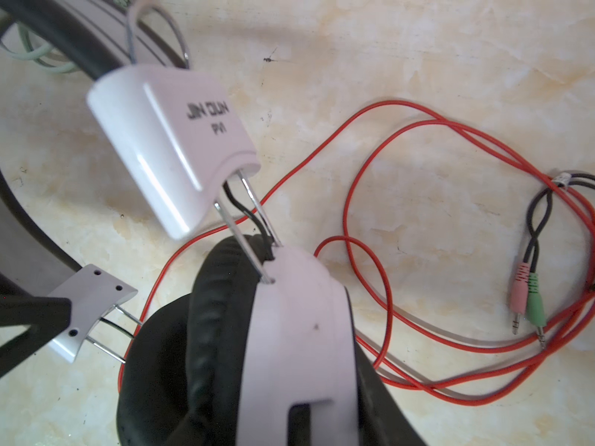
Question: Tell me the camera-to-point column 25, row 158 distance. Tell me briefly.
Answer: Depth: 274 mm.

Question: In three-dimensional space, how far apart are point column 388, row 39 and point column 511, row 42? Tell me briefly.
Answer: Looks like 101 mm.

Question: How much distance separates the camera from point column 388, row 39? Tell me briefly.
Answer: Close to 228 mm.

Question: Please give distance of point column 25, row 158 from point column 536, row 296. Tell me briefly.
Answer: 501 mm or so.

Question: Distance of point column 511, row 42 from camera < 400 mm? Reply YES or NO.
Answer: YES.

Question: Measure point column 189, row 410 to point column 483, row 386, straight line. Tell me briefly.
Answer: 215 mm or so.

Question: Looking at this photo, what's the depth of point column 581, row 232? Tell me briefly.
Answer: Depth: 191 mm.

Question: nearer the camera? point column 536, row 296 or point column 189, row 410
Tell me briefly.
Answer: Going with point column 189, row 410.

